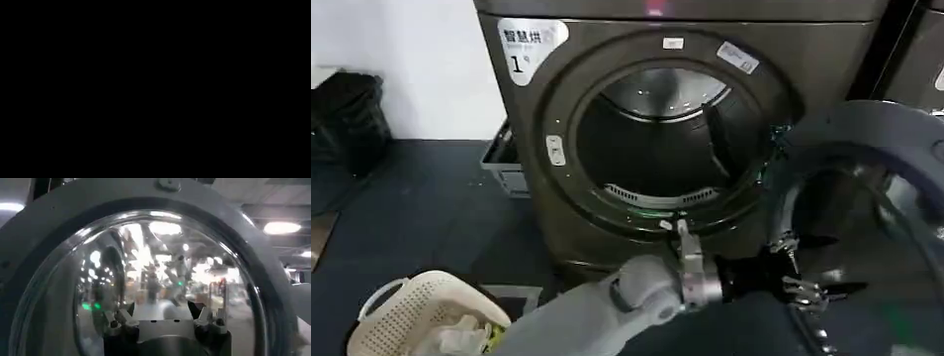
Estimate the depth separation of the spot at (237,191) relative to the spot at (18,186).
Approximately 4.19m

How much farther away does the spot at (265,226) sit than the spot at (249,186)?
Approximately 1.71m

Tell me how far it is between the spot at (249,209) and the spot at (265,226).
Approximately 1.00m

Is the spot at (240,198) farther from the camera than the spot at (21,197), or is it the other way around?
The spot at (240,198)

